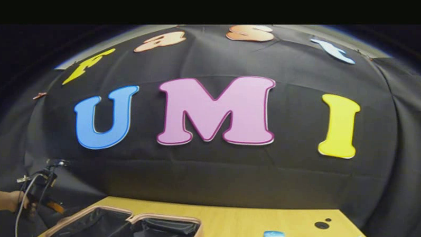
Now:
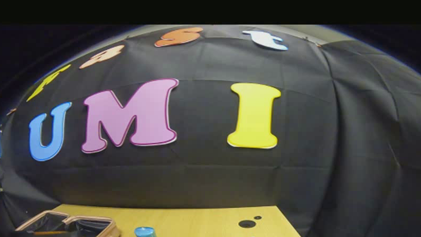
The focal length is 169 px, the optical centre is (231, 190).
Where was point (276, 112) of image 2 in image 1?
[357, 126]
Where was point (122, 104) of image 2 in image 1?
[213, 96]
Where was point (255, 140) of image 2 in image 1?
[340, 150]
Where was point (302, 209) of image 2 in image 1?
[358, 214]
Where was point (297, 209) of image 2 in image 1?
[354, 213]
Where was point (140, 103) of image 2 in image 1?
[236, 98]
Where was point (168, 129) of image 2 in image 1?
[266, 130]
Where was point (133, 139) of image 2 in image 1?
[226, 135]
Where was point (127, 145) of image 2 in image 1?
[217, 141]
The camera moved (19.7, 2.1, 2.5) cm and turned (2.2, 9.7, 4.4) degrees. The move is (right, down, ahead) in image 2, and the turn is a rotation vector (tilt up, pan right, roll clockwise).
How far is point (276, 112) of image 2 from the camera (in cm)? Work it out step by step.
In image 1: (357, 126)
Lens distortion: too large to triangulate
Depth ≈ 51.6 cm
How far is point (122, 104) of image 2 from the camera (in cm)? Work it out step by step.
In image 1: (213, 96)
Lens distortion: too large to triangulate
Depth ≈ 40.2 cm
